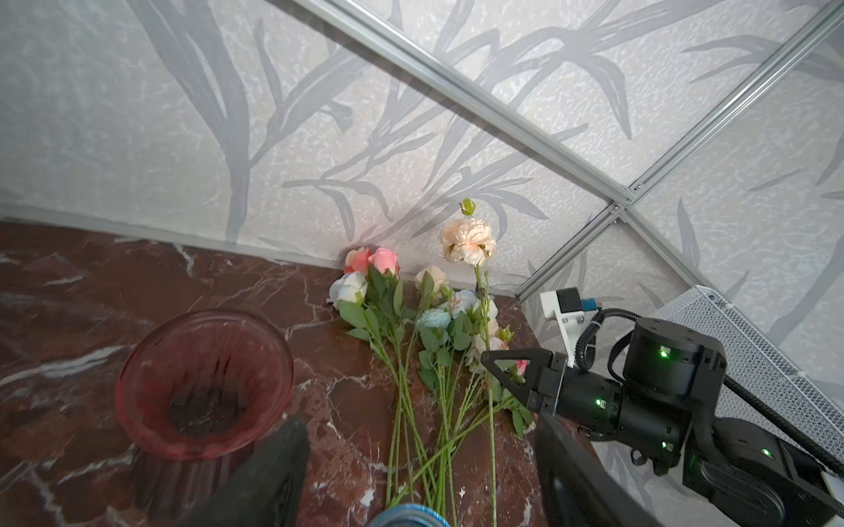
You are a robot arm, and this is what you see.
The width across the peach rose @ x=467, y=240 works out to 99 mm.
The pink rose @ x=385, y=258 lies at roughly 567 mm from the camera.
